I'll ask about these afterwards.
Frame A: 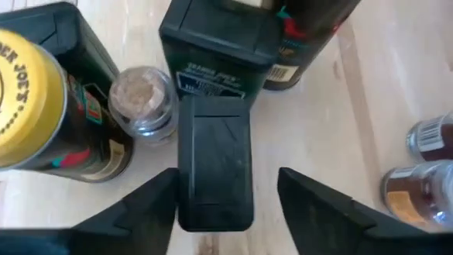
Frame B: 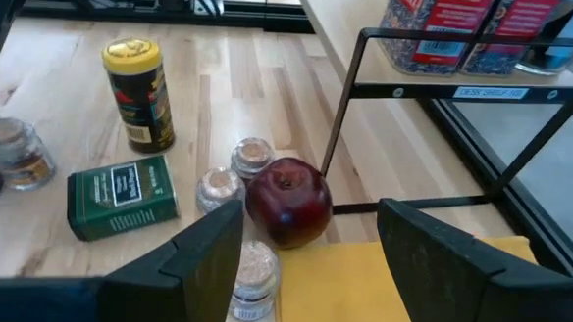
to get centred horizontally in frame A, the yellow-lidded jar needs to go right.
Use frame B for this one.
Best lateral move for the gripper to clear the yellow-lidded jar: right.
